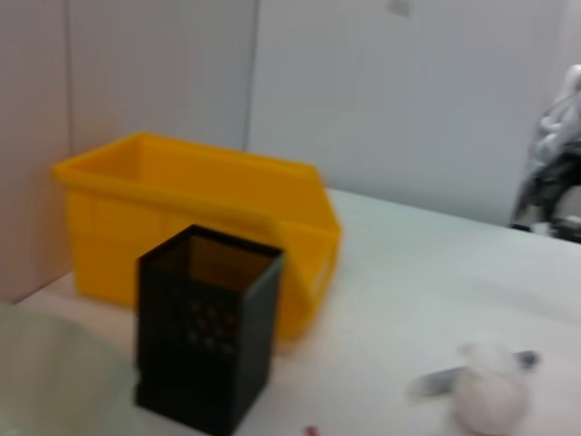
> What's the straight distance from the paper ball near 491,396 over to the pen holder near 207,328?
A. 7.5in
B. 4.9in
A.
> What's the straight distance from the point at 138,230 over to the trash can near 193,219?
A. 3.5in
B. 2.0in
B.
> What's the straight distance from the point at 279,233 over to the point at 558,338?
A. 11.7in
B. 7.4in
A.
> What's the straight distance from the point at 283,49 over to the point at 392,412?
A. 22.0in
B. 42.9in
A.
